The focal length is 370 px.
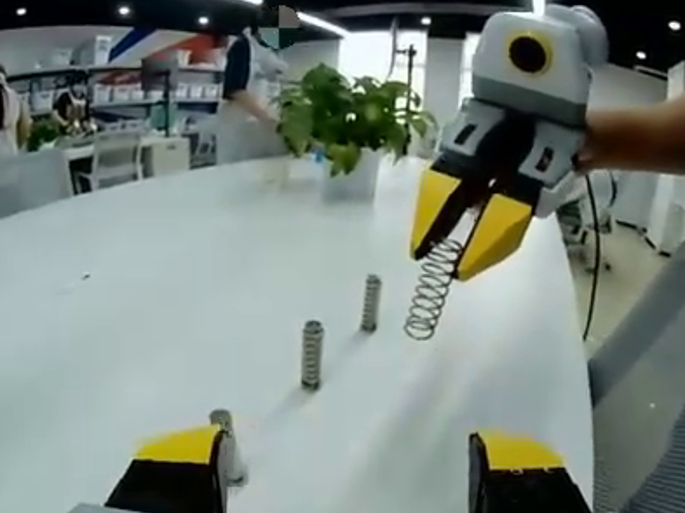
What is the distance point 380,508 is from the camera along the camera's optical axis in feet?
0.571

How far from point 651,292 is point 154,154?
3.164m

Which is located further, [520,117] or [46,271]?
[46,271]

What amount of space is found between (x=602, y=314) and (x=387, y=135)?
2156 millimetres

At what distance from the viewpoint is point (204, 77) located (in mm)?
4789

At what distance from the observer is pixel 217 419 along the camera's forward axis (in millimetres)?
165

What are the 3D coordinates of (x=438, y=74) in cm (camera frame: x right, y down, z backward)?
(136.5, -265.7, -477.4)

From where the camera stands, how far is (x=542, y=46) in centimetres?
16.2

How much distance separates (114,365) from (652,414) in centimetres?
46.9

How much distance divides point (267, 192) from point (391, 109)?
1.211 ft

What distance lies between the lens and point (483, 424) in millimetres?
236

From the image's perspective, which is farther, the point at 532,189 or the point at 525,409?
the point at 525,409

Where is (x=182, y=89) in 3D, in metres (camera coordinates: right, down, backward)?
(-2.314, -2.381, -4.554)

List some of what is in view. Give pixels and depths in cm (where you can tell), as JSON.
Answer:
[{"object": "potted plant", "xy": [351, 119], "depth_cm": 82.4}, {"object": "bare pin", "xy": [227, 445]}]

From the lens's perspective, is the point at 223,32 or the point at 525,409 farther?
the point at 223,32

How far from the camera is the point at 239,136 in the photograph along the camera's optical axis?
62.24 inches

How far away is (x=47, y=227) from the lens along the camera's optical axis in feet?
1.983

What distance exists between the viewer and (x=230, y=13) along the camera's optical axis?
14.909 ft
